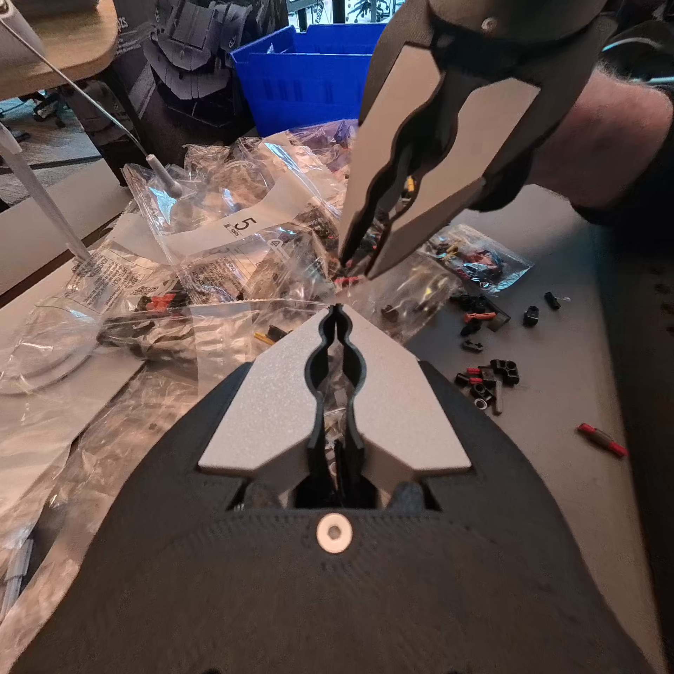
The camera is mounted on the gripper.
Range to pixel column 68, row 158?
Answer: Roughly 2.142 m
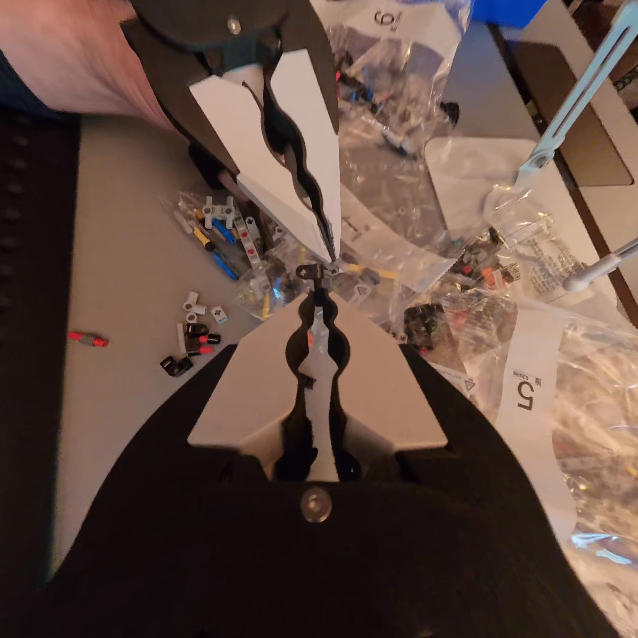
Range to pixel column 233, row 23?
Answer: Roughly 0.120 m
